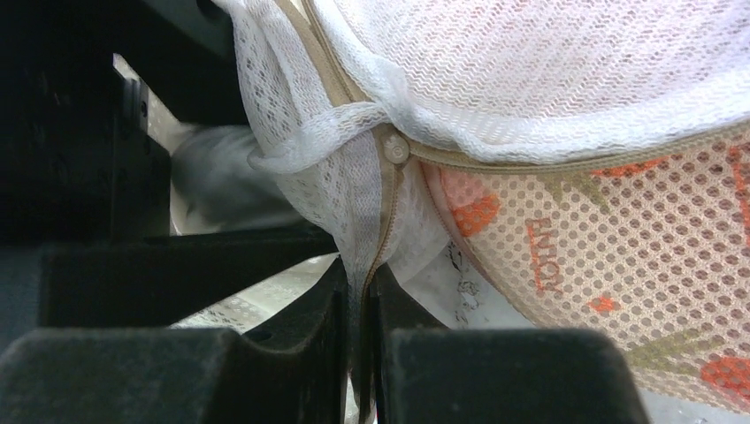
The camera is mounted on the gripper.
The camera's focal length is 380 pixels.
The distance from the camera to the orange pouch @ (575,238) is 10.0 centimeters.
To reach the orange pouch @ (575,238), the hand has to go right.
